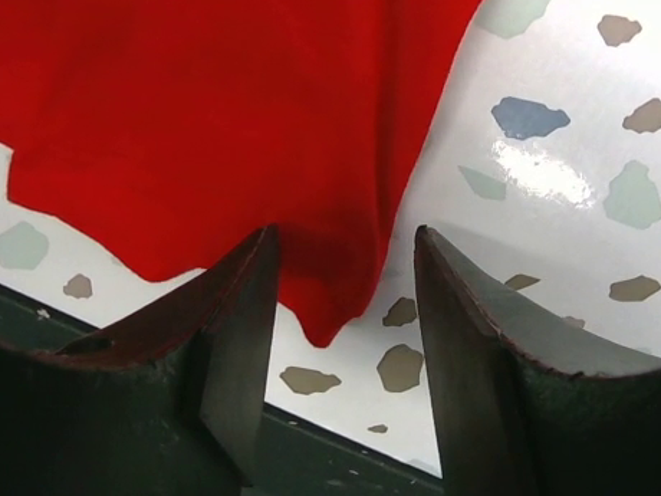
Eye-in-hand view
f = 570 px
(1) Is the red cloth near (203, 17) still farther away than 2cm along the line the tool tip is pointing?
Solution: Yes
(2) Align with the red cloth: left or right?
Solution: left
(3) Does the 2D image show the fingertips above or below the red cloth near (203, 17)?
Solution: Below
